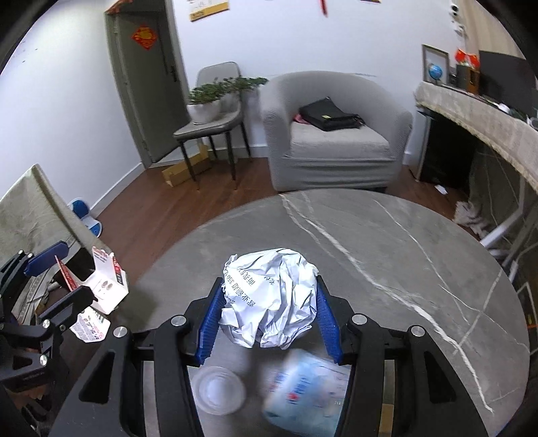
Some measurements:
Planning a pinch grasp on the crumpled white paper ball: how wide is it? I need it in cm.
4.8 cm.
What's the distance between the package @ (x=108, y=286) and the round grey marble table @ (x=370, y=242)? I need it in cm.
27.1 cm.
